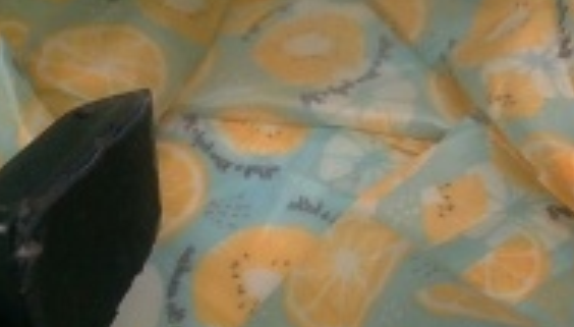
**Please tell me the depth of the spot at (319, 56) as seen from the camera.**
I'd estimate 27.6 cm.

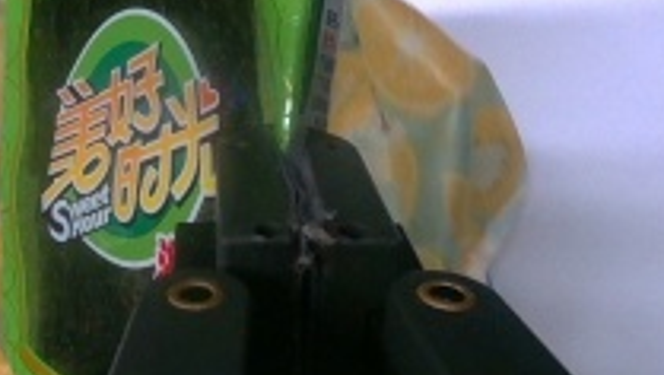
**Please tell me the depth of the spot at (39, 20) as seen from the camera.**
I'd estimate 17.8 cm.

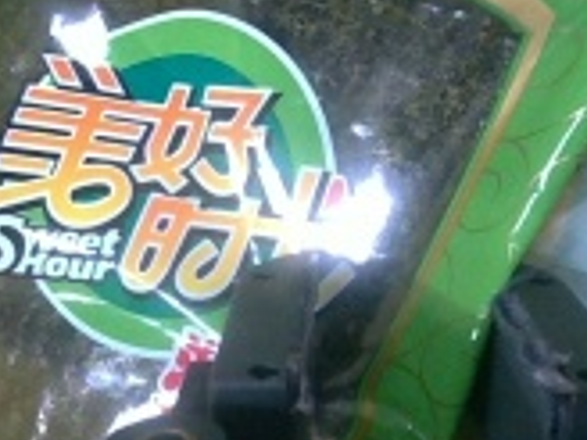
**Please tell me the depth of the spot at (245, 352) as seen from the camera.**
I'd estimate 7.6 cm.

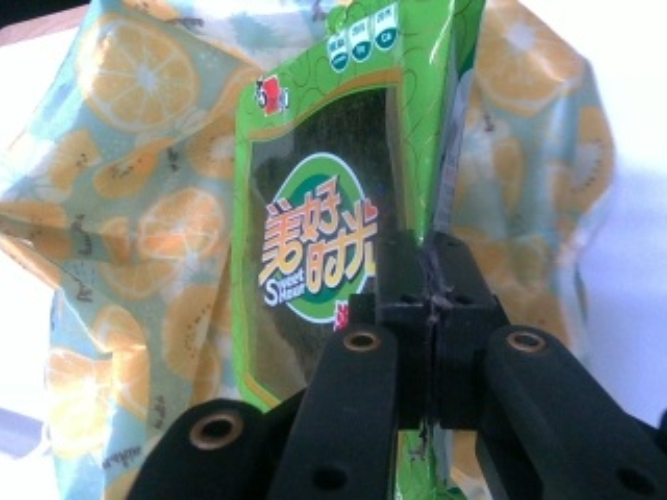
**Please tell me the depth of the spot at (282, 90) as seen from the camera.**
I'd estimate 17.8 cm.

